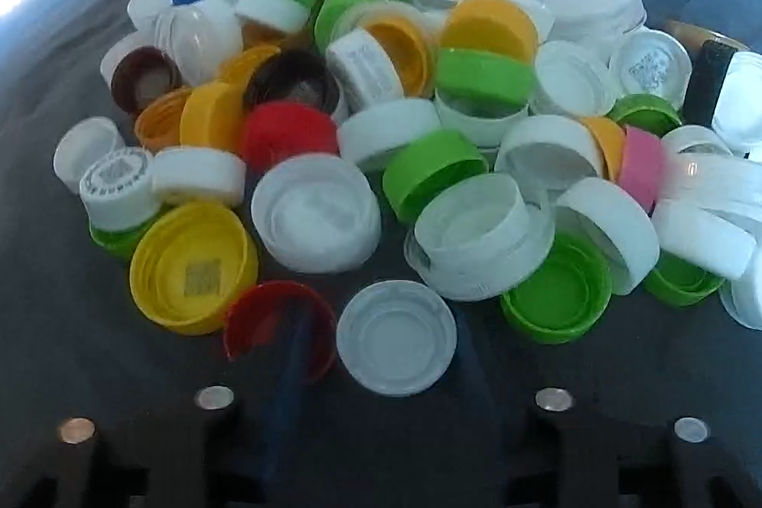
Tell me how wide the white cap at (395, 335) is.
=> Around 1.1 inches across.
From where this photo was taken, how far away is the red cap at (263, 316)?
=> Around 4.5 inches.
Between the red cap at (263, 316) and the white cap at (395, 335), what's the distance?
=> That's roughly 1.3 inches.
